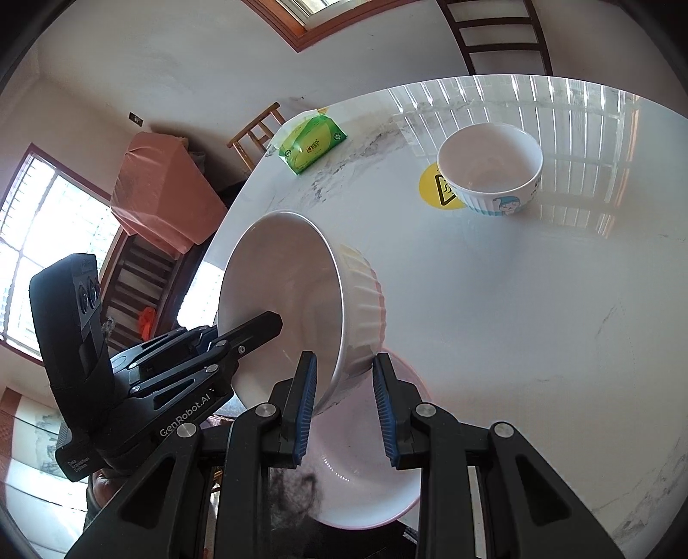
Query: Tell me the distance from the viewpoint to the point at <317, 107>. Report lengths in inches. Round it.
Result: Maybe 46 in.
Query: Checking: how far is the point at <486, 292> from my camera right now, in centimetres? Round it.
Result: I'd estimate 22 cm.
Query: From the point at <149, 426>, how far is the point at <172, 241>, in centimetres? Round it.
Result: I'd say 239 cm.
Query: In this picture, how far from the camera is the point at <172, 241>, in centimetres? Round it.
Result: 195 cm or so.
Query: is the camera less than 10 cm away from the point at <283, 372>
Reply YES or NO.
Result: NO
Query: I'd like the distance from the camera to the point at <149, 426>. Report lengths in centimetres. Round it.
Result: It's roughly 8 cm from the lens.
